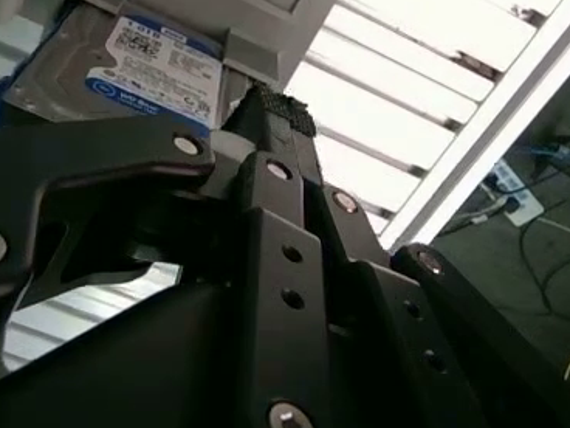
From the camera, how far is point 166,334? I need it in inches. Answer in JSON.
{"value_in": 3.3}
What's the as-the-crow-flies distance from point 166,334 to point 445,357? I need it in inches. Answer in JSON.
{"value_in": 1.6}
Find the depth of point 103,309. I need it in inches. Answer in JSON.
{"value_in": 19.5}
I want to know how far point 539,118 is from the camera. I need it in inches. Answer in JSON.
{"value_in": 52.7}
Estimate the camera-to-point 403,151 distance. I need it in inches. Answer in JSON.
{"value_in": 16.3}
